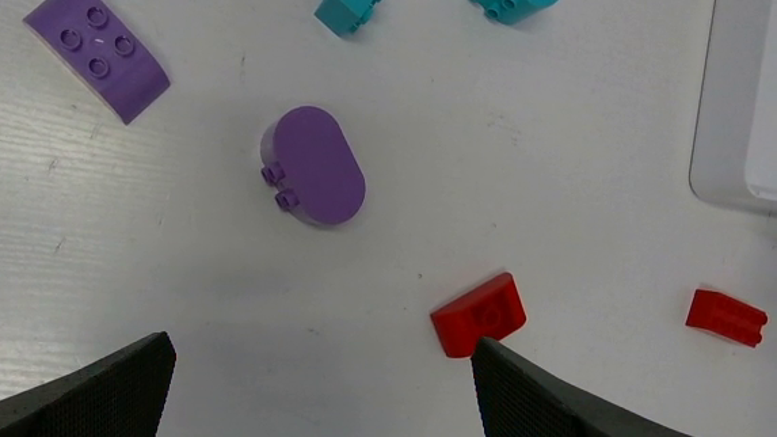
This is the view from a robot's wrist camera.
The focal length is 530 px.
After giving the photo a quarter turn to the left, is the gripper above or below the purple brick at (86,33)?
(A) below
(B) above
B
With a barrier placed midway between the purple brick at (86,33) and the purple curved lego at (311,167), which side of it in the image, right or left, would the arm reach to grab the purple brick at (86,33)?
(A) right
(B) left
B
